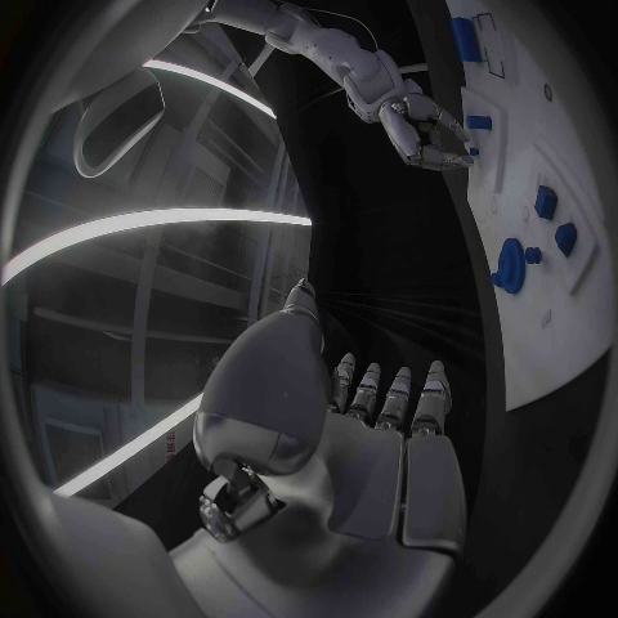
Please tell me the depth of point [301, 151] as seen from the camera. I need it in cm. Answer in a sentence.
Relative to the camera, point [301, 151] sits at a depth of 123.0 centimeters.
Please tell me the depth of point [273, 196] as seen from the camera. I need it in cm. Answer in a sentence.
Relative to the camera, point [273, 196] sits at a depth of 212.9 centimeters.
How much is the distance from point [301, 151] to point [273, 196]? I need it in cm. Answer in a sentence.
Measured point to point, point [301, 151] and point [273, 196] are 101.0 centimeters apart.
